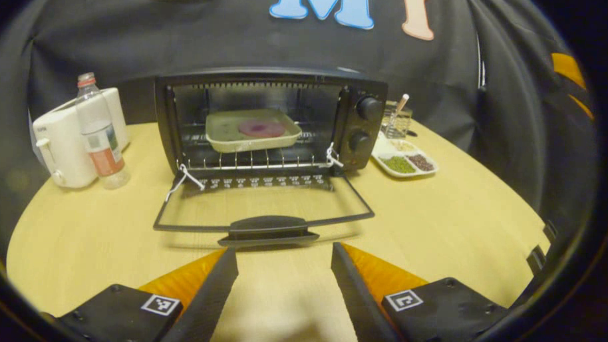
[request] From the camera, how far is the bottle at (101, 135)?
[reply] That's 227 mm.
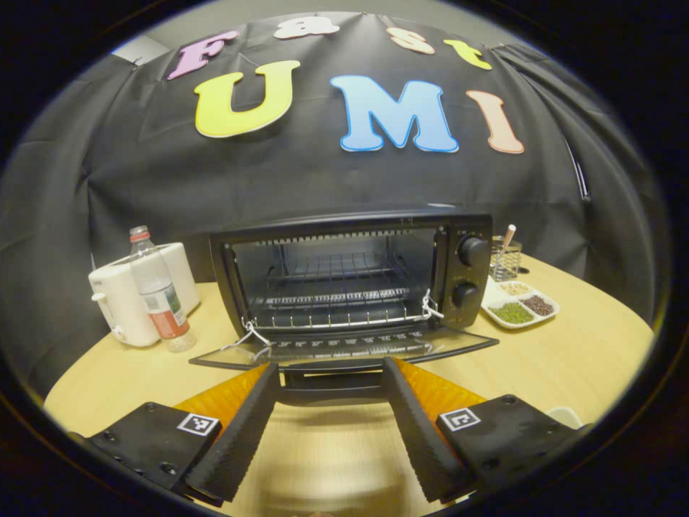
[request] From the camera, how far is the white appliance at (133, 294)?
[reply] That's 262 mm.
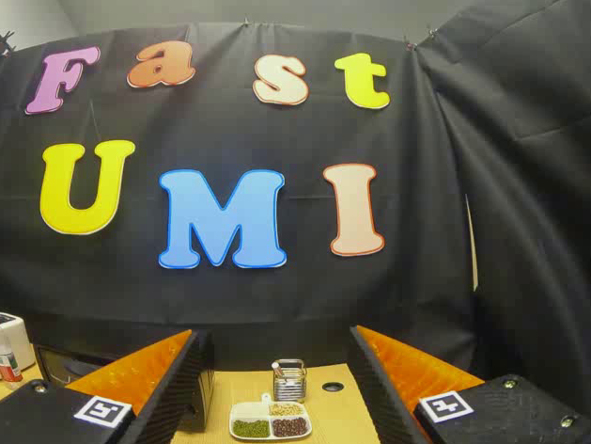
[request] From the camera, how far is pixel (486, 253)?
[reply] That's 746 mm.
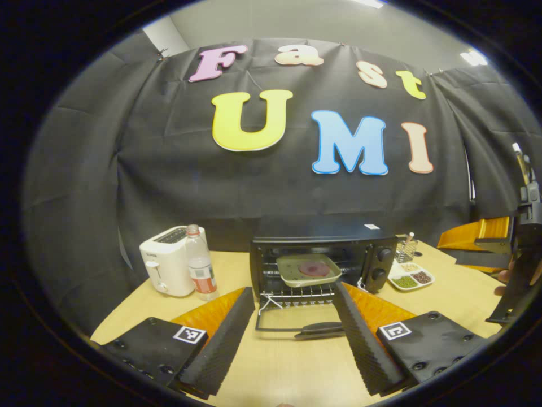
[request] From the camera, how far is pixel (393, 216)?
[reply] That's 706 mm.
